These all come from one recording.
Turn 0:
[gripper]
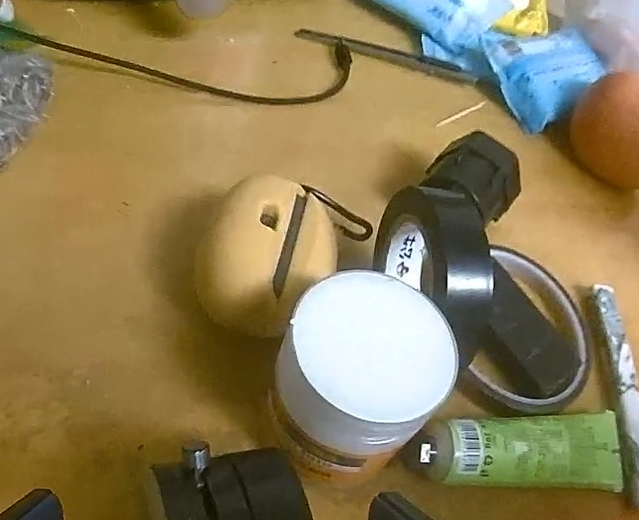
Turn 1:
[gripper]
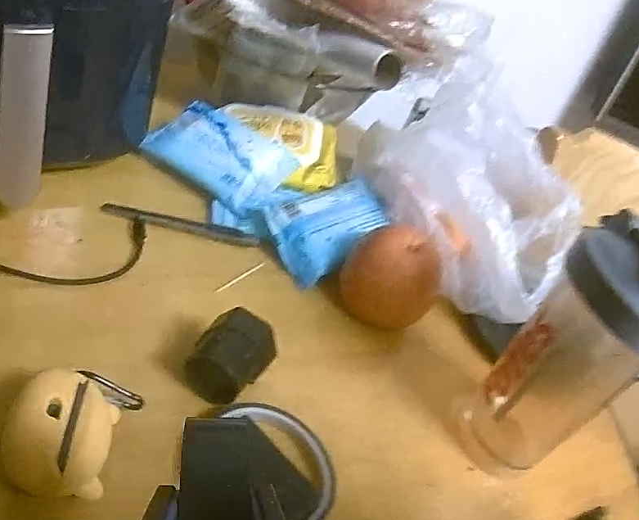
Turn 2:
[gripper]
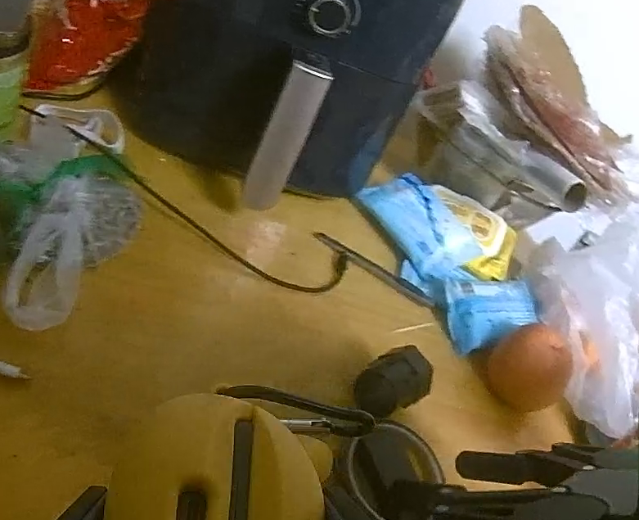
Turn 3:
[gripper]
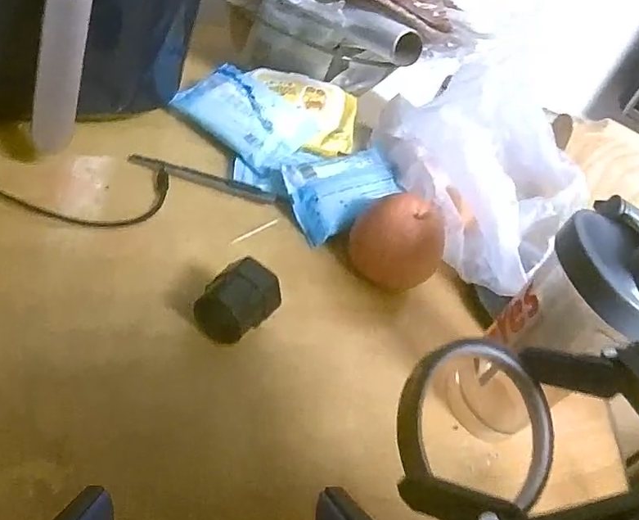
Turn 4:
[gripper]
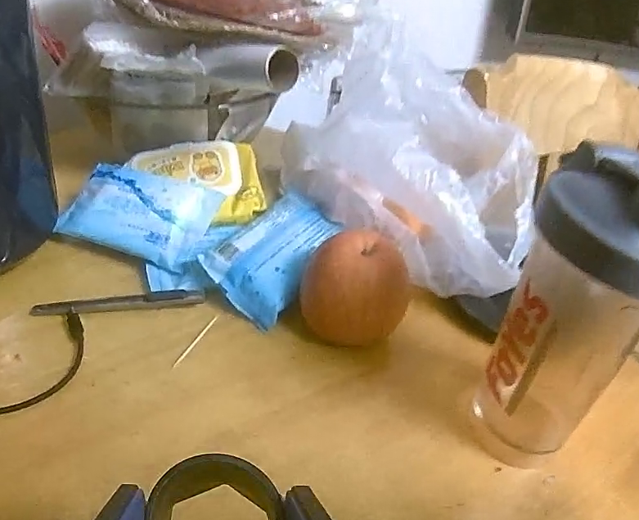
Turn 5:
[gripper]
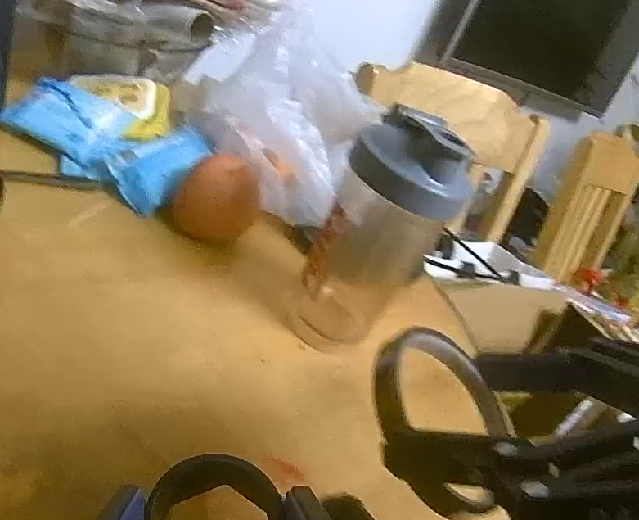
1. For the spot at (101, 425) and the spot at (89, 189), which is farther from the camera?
the spot at (89, 189)
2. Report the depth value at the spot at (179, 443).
30.4 centimeters
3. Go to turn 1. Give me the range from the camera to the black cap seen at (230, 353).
27.3 centimeters
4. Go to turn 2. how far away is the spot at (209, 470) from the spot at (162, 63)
36.7 centimeters
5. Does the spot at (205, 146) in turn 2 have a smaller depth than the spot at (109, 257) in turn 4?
no
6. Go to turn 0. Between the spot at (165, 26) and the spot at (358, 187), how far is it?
17.0 centimeters
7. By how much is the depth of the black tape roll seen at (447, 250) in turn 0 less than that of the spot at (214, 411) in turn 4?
8.8 centimeters
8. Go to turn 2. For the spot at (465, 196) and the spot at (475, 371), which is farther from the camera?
the spot at (465, 196)
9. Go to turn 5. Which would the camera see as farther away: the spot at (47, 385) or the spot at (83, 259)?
the spot at (83, 259)
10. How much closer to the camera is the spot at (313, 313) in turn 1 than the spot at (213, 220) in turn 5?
6.0 centimeters
